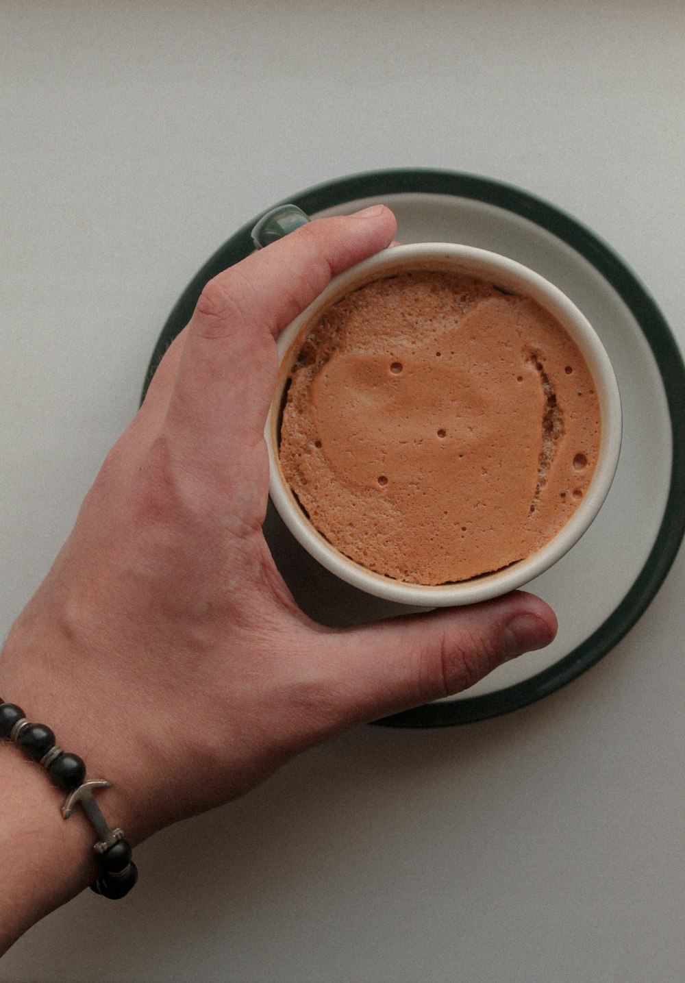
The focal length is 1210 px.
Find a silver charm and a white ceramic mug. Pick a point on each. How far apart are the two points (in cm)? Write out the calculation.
Silver charm: pixel (92, 812), depth ≈ 29.1 cm
White ceramic mug: pixel (506, 281), depth ≈ 29.4 cm
Gap in the image plane ≈ 16.3 cm
Depth gap = 29.4 - 29.1 = 0.3 cm
Total distance = √(gap in the image plane² + depth gap²) = √(16.3² + 0.3²) = 16.3 cm
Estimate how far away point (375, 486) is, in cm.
29.3
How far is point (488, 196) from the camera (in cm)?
32.4
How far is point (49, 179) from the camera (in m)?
0.357
